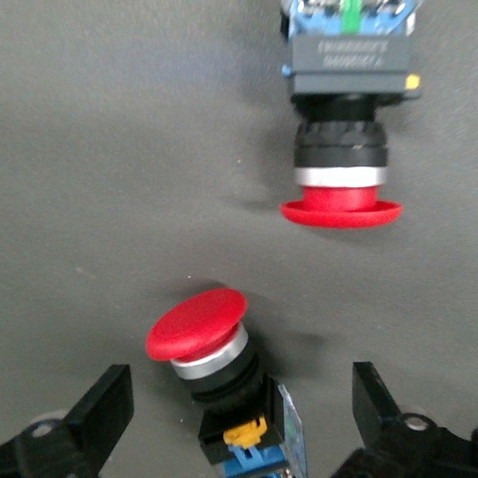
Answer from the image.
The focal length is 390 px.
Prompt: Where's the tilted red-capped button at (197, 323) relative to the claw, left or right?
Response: My answer: left.

